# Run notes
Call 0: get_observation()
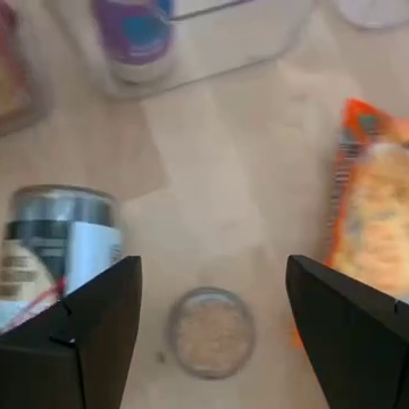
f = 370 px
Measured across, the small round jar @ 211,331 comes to 49 mm.
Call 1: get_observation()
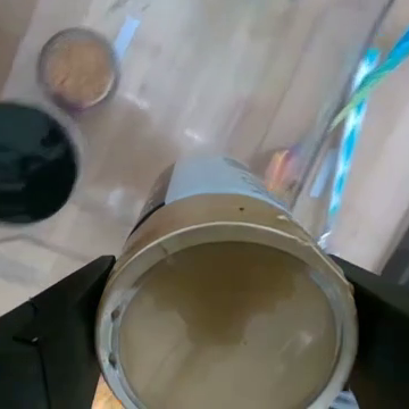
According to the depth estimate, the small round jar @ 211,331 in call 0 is 202 mm from the camera.
